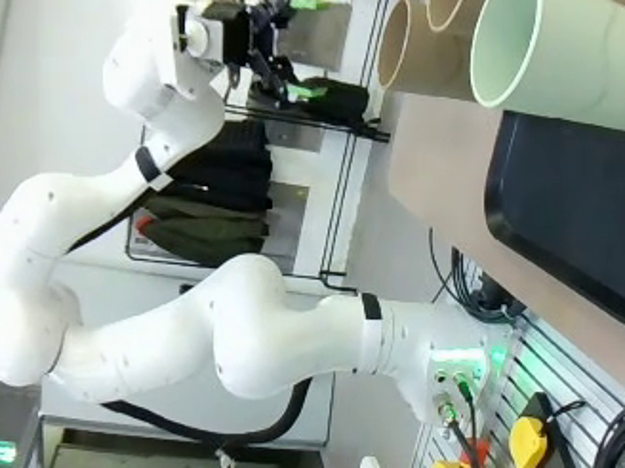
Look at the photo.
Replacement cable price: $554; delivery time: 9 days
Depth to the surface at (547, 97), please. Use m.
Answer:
0.36
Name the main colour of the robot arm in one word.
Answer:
White
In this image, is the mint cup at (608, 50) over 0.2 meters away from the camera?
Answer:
yes
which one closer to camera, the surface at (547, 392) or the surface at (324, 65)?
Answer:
surface at (547, 392)
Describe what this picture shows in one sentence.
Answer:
A jointed robot arm is mounted beside a table holding cups and a dark tray, with dark clothes hanging on a rack in the background.
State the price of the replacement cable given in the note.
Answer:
The replacement cable costs $554.
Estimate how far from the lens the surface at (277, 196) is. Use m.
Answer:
4.36
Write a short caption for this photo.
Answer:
A robot arm beside a table with cups and a tray, seen sideways.
